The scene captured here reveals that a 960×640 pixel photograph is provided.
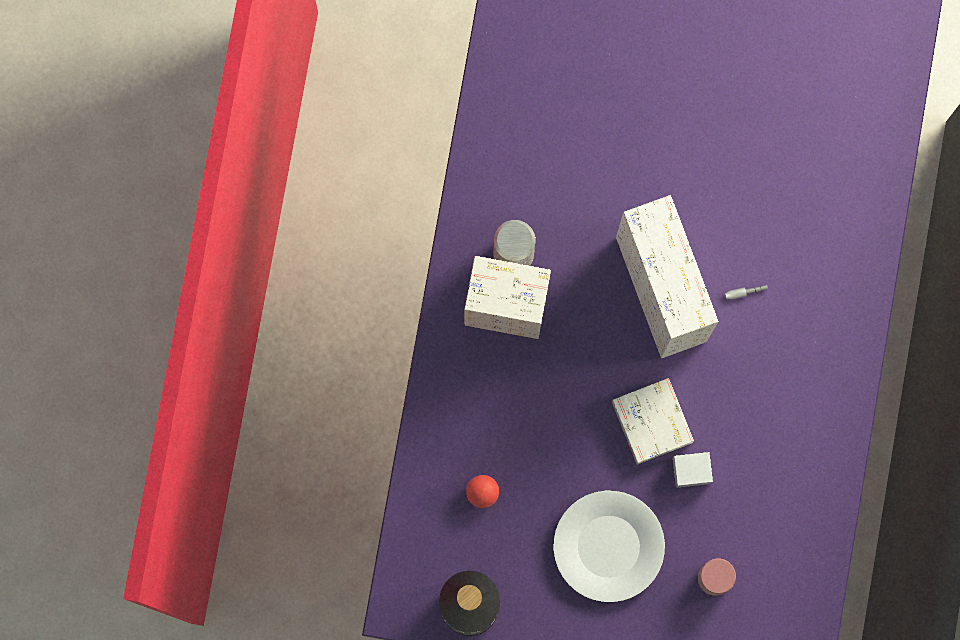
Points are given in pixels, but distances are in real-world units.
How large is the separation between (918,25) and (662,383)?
59.2 centimetres

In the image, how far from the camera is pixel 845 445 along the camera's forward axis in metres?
4.331

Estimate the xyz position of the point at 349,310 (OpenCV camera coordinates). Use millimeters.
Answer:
(-207, -15, 5258)

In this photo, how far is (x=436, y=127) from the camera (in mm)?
5294

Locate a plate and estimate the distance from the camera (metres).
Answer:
[609, 546], 4.310 metres

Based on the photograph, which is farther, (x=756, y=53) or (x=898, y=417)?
(x=898, y=417)

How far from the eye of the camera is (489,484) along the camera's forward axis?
4285 mm

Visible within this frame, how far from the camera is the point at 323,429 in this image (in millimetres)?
5235

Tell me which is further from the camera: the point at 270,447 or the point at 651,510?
the point at 270,447

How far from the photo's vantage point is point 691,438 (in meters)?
4.304

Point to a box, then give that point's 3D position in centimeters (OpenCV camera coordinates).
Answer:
(666,276), at (23.3, -5.4, 413.6)

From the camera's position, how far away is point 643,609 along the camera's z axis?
4.304 meters

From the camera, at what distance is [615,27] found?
14.430 feet

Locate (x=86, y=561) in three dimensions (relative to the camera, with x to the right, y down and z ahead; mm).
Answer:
(-619, 380, 5209)

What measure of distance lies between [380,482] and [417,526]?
911mm

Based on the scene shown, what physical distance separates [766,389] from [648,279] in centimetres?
29.7

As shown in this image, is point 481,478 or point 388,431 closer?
point 481,478

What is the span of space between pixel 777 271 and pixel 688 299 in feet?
0.868

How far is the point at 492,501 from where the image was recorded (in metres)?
4.289
